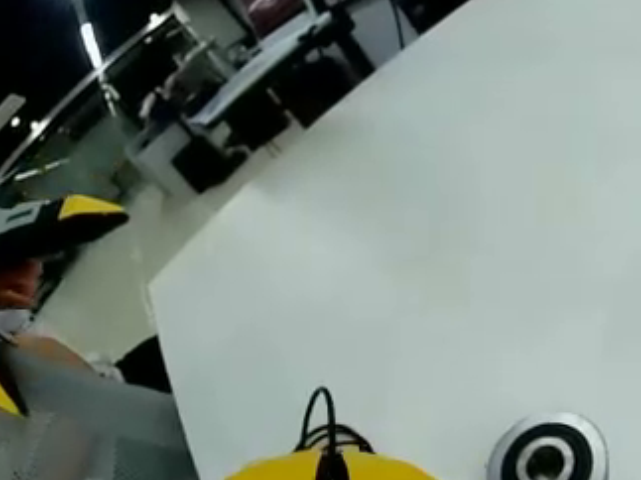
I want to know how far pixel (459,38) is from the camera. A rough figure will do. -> around 518 mm
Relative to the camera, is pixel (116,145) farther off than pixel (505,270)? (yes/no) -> yes
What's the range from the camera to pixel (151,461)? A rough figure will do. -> around 248 mm
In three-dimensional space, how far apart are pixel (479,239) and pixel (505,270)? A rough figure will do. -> around 33 mm
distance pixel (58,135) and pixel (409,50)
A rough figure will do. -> around 5299 mm
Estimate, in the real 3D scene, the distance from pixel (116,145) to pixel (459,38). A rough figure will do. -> around 5237 mm
